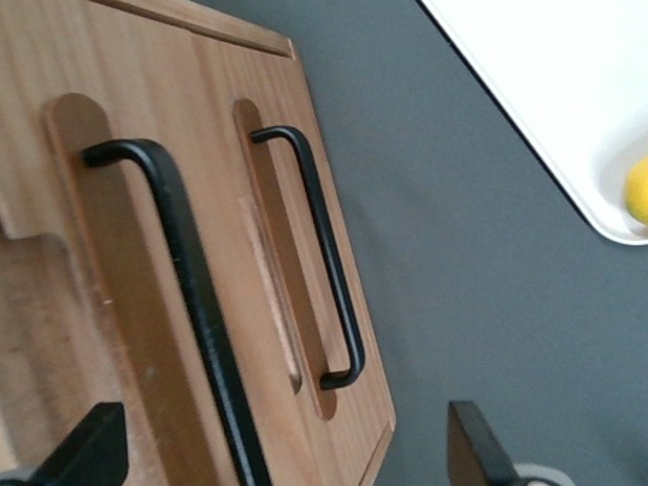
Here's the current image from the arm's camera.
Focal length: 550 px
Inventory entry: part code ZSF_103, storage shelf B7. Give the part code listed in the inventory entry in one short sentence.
The part code is ZSF_103.

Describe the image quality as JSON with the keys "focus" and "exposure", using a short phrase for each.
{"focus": "slightly soft", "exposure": "mostly even, with the white area at upper right very bright"}

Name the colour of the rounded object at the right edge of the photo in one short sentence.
The rounded object is yellow.

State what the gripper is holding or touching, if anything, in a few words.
Nothing that can be seen

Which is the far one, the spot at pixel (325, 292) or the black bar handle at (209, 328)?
the spot at pixel (325, 292)

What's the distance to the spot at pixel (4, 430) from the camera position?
~15.4 cm

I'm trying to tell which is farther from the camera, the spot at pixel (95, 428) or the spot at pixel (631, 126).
the spot at pixel (631, 126)

